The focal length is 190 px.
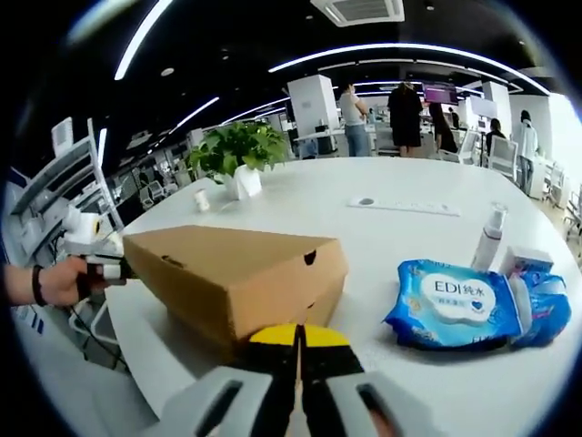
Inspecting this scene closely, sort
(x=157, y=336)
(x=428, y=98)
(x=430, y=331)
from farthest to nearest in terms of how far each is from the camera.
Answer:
(x=428, y=98) → (x=157, y=336) → (x=430, y=331)

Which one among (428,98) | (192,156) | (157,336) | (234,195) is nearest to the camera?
(157,336)

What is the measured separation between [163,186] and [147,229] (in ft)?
16.915

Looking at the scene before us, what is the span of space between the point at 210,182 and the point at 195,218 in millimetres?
733

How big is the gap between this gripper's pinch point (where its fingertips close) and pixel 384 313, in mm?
133

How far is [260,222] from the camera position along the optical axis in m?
0.499

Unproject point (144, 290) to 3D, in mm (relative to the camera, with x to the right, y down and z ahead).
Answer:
(-380, 138, 339)

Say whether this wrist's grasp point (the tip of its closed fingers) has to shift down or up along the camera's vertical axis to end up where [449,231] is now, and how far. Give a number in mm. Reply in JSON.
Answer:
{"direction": "up", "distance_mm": 61}

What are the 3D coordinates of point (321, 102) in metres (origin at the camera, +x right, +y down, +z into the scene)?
(0.605, -3.660, 4.372)

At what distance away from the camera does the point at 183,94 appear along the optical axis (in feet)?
9.270

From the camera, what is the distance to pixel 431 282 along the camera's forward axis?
0.605 ft

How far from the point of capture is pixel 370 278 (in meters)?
0.266

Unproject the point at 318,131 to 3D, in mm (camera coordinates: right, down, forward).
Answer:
(524, -2820, 4695)

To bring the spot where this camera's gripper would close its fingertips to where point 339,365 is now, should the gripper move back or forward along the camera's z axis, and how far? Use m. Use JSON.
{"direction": "back", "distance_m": 0.062}

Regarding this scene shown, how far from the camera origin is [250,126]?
58.9 centimetres

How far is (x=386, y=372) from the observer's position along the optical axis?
146 millimetres

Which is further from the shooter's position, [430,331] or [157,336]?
[157,336]

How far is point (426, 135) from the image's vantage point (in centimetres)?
207.7

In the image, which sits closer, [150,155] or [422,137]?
[422,137]

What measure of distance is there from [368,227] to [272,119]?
638.3 cm

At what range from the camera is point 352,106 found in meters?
2.079

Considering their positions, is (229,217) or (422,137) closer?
(229,217)

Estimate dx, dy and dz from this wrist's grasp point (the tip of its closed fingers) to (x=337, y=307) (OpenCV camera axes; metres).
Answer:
(0.039, 0.041, 0.109)

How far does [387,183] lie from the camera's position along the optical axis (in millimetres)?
561

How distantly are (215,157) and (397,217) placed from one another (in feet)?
1.930

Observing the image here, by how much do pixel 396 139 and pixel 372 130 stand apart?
612 millimetres

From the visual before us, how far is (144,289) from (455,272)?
2.012ft
